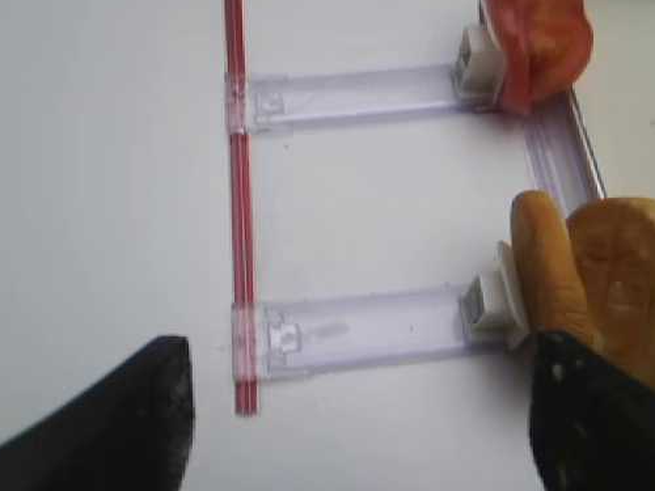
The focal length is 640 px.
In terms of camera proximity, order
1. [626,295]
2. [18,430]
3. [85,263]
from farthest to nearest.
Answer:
[85,263], [18,430], [626,295]

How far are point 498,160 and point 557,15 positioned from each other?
8.1cm

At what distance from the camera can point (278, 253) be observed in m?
0.34

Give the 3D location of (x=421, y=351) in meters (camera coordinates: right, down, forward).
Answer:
(0.046, 0.052, 0.314)

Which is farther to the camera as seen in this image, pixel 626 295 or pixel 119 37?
pixel 119 37

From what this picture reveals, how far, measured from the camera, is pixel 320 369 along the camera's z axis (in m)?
0.31

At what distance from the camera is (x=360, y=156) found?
357mm

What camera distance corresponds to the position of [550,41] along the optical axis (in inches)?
13.08

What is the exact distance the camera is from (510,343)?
301mm

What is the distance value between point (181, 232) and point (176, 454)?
23.9 cm

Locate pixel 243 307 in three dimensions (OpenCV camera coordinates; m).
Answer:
(-0.042, 0.031, 0.325)

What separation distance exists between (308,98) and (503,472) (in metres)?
0.23

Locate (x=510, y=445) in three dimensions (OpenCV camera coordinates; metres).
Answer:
(0.084, 0.092, 0.296)

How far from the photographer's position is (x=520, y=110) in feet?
1.11

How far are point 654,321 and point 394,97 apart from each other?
192 millimetres

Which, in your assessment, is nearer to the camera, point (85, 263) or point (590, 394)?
point (590, 394)

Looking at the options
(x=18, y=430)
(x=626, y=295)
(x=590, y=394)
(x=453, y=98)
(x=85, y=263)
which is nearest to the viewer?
(x=590, y=394)

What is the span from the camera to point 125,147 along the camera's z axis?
0.36 m

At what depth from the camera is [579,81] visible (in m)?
0.37

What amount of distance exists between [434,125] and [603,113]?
0.10 metres

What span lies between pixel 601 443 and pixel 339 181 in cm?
27.2

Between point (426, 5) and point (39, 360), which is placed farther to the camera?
point (426, 5)

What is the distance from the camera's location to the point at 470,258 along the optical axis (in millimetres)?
331
